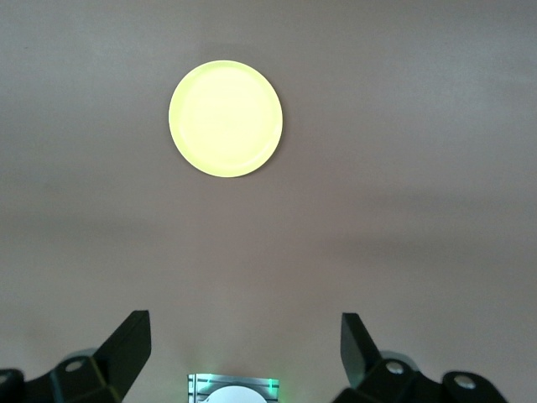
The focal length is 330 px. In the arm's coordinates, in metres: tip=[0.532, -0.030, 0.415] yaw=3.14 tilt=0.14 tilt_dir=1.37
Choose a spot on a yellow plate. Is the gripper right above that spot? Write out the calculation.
Yellow plate: at (226, 119)
Where the gripper would land: (268, 177)
Gap right in the image ≈ -0.068 m
Gap up in the image ≈ 0.100 m
Image right, in the arm's axes = (cos(yaw), sin(yaw)) = (cos(3.14), sin(3.14)) = (-1.000, 0.002)
Image up, in the arm's axes = (-sin(yaw), cos(yaw)) = (-0.002, -1.000)
Move = gap right × image right + gap up × image up = -0.068 × (-1.000, 0.002) + 0.100 × (-0.002, -1.000) = (0.068, -0.100) m
Goal = tip + move = (0.532, -0.030) + (0.068, -0.100) = (0.600, -0.130) m
Distance to move = √(0.068² + (-0.100)²) = 0.121 m
Lined up (within 0.02 m)? 0.121 ≥ 0.02, so no
